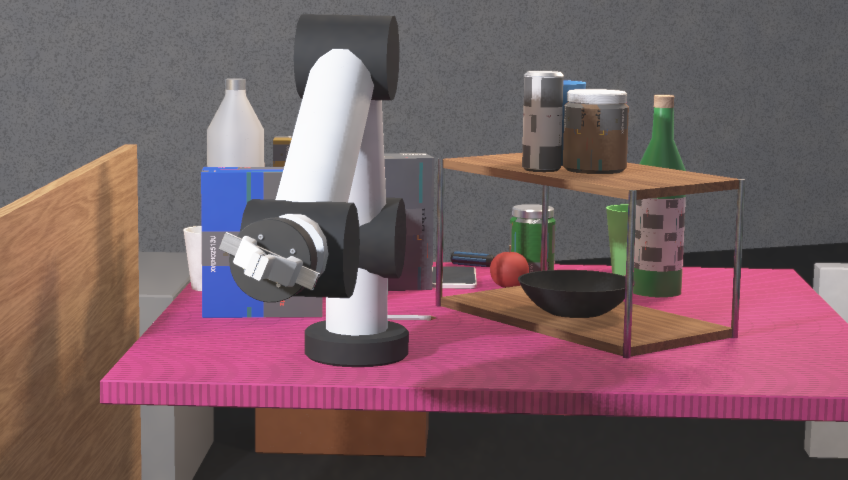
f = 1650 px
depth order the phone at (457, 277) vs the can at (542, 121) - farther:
phone
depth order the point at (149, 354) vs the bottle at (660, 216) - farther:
bottle at (660, 216)
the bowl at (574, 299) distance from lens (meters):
2.24
